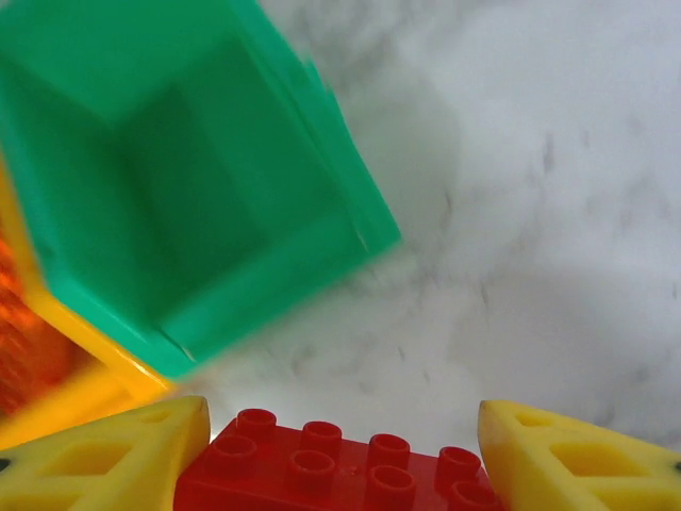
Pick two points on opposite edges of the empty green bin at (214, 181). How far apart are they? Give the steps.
Physical size: about 13.4 cm
Edge pixels: (6, 233), (320, 80)
Apparent size = sqrt((320 - 6)^2 + (233 - 80)^2) = 349 px
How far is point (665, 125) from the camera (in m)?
0.19
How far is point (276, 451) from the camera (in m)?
0.09
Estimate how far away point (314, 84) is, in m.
0.14
